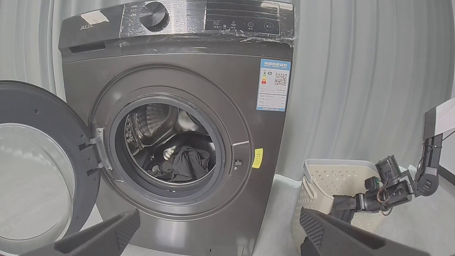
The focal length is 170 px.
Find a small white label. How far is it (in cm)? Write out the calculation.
Position in the image: (274, 76)
Edge pixels: (270, 110), (276, 60)
Span in pixels = √((276 − 270)² + (110 − 60)²) = 50 px
True span ≈ 11.1 cm
Depth = focal length × true span ÷ span in pixels = 170 × 11.1 ÷ 50 = 37.7 cm
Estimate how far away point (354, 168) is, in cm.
66.4
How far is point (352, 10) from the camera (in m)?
0.69
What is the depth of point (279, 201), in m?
0.92
